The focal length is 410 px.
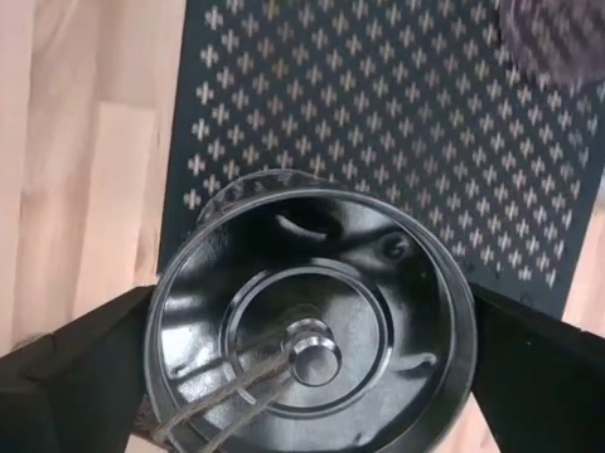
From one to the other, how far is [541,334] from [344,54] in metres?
0.151

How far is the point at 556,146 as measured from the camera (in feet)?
0.712

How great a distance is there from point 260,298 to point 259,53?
128mm

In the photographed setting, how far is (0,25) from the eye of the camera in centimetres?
27.4

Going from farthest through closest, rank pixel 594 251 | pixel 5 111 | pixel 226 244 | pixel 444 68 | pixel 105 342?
pixel 594 251, pixel 5 111, pixel 444 68, pixel 226 244, pixel 105 342

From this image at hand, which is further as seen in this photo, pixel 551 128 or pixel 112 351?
pixel 551 128

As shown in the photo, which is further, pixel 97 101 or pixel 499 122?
pixel 97 101

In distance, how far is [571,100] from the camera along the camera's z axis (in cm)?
21.4

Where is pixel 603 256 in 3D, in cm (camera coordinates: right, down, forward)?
(27.3, 2.7, 39.7)

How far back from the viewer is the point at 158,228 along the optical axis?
0.319 m

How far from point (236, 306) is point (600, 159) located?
21.6cm

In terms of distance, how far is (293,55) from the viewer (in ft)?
0.607

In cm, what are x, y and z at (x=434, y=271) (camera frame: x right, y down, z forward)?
(3.1, 1.1, 10.0)

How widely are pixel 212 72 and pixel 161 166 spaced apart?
15.1 cm

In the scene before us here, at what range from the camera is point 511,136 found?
0.212 meters

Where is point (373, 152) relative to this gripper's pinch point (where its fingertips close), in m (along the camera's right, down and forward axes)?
(0.033, -0.055, 0.091)

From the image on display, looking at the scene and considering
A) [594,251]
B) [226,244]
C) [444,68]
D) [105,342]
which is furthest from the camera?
[594,251]

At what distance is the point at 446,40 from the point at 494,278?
0.122 meters

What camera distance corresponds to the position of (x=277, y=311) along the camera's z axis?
97mm

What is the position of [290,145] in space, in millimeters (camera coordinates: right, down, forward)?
(-6, -38, 192)

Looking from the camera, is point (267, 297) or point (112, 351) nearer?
point (112, 351)

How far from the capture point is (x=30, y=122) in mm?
288

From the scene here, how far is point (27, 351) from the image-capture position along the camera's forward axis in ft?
0.202

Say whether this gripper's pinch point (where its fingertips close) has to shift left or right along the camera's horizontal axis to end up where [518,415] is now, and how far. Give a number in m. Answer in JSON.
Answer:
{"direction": "right", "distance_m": 0.042}

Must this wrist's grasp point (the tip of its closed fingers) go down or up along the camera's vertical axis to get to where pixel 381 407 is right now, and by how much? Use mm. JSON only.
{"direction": "down", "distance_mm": 25}

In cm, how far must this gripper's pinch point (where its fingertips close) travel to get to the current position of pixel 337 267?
1.7

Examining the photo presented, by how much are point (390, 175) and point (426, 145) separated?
0.076 ft
